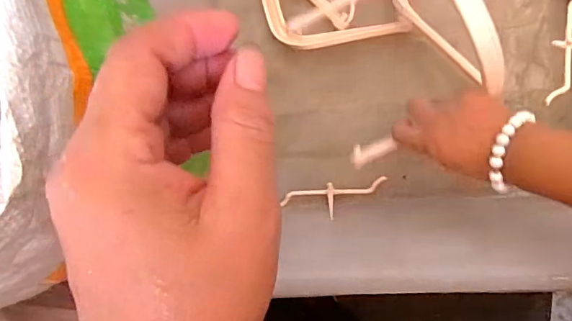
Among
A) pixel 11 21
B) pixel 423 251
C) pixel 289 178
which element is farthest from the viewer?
pixel 289 178

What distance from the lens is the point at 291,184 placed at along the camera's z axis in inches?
27.56

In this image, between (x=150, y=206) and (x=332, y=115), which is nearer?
(x=150, y=206)

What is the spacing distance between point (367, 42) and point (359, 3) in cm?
5.1

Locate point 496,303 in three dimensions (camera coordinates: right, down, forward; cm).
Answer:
(28.4, 19.3, 62.5)

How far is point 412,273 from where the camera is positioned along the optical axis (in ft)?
1.397

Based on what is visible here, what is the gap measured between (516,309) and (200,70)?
604 millimetres

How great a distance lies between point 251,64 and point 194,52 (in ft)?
0.066

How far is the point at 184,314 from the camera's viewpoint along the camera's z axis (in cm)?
13.3

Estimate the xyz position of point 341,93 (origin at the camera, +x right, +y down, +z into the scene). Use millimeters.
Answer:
(78, -93, 644)

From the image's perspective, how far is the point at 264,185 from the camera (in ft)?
0.481

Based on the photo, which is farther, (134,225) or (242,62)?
(242,62)

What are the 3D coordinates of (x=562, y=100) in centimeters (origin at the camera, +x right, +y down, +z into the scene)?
(35.9, -7.8, 60.0)

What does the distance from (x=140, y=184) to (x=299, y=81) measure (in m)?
0.515

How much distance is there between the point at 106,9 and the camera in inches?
11.76

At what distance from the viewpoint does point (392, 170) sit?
61.7 cm

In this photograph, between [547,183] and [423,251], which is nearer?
[547,183]

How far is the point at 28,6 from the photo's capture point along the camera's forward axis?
9.24 inches

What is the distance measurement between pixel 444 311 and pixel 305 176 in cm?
26.9

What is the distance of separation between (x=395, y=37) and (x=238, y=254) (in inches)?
20.39

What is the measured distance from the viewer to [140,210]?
0.436 feet

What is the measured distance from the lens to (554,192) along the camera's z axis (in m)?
0.376

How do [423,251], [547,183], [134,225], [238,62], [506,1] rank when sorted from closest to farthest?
[134,225] → [238,62] → [547,183] → [423,251] → [506,1]
